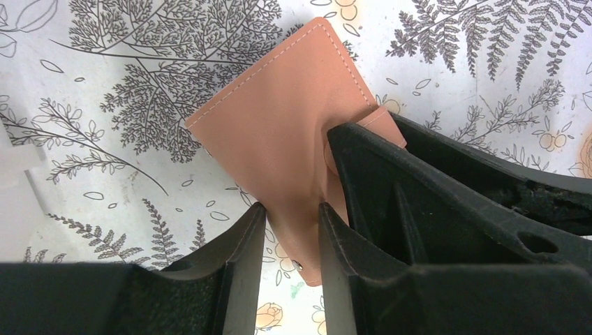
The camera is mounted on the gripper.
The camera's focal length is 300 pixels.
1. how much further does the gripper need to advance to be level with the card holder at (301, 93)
2.5 centimeters
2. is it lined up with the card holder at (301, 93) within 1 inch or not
No
